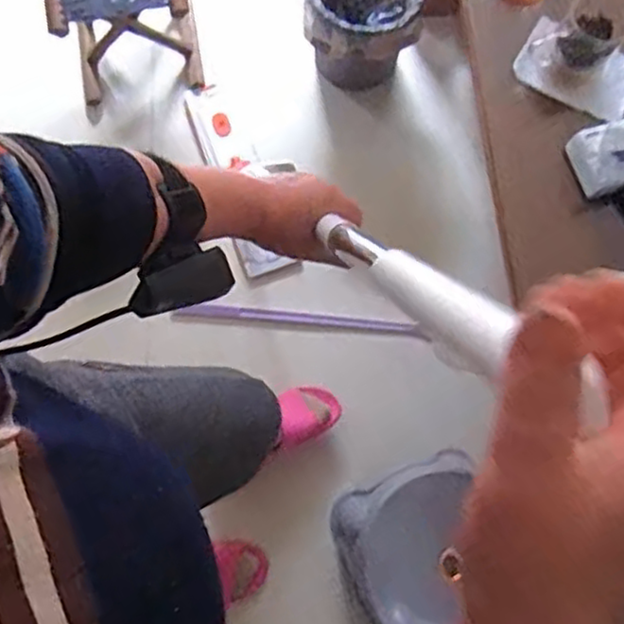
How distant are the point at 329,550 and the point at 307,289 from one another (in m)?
0.508

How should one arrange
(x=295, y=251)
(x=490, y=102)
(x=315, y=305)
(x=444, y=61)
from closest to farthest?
(x=295, y=251) → (x=490, y=102) → (x=315, y=305) → (x=444, y=61)

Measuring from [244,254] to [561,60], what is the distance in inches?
28.52

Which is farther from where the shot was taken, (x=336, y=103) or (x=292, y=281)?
(x=336, y=103)

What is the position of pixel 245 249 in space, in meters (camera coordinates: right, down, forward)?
(-0.138, -0.133, 1.459)

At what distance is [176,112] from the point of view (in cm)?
155.5

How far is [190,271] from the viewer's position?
48.0 cm

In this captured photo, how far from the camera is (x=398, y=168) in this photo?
161.0 centimetres

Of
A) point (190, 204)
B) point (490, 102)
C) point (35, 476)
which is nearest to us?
point (35, 476)

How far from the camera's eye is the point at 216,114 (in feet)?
5.050

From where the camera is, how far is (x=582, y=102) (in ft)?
3.377

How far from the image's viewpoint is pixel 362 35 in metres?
1.297

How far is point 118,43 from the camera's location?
4.904 feet

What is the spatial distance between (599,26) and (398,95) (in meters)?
0.664

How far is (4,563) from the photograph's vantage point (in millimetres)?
196

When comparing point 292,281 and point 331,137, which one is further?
point 331,137

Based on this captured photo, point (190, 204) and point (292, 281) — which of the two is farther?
point (292, 281)

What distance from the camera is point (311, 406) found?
1.338m

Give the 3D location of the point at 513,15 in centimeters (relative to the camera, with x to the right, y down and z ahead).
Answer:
(32.0, -47.0, 107.8)

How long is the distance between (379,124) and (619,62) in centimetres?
66.2

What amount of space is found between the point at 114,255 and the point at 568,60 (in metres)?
0.821

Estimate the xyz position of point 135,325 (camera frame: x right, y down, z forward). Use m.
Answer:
(-0.350, 0.024, 1.414)

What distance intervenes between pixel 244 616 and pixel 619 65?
3.712 feet
